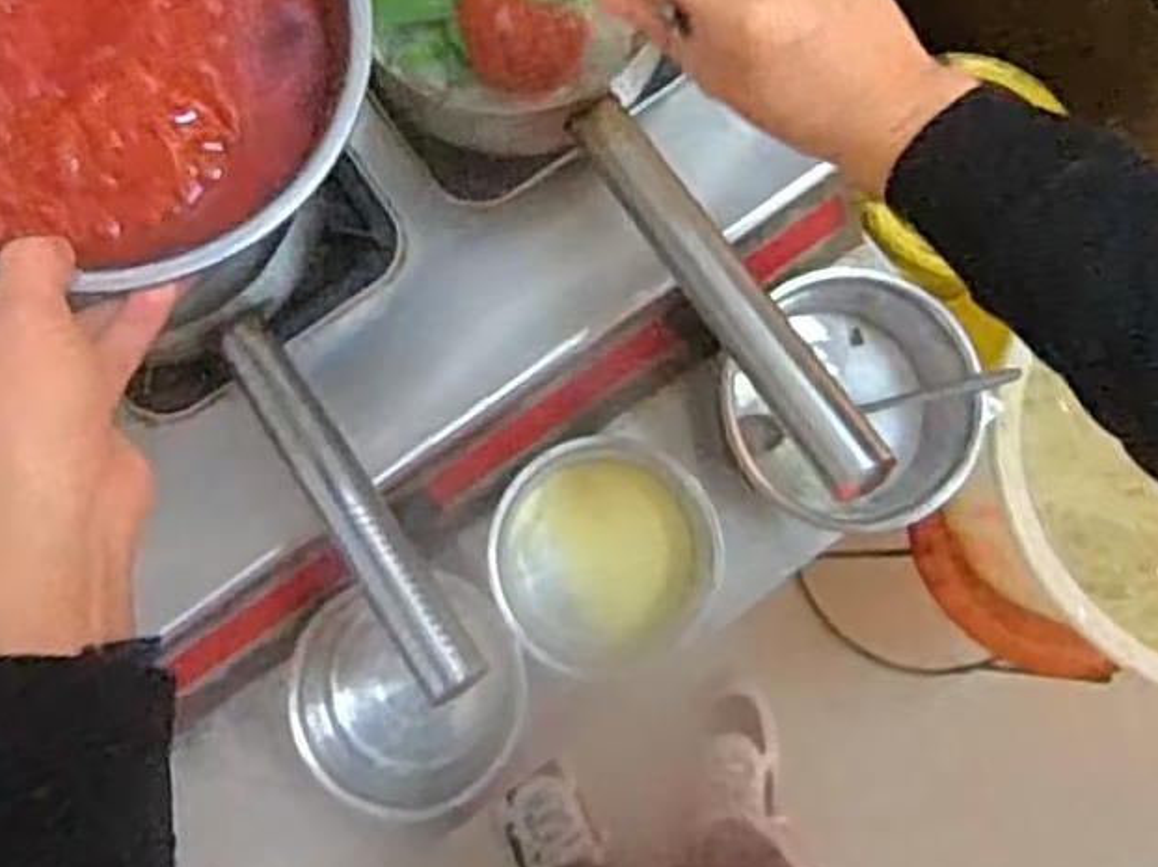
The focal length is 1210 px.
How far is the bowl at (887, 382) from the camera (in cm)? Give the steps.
Edges: (718, 400), (995, 400)
Real span ≈ 17.6 cm
Span in the image = 995 - 718 = 277 px
Distance from the camera = focal length · real span / span in the image = 1210 · 17.6 / 277 = 76.9 cm
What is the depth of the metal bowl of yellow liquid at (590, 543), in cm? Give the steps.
Edges: (595, 436), (595, 678)
Real span ≈ 14.9 cm
Span in the image = 678 - 436 = 242 px
Distance from the camera = focal length · real span / span in the image = 1210 · 14.9 / 242 = 74.5 cm
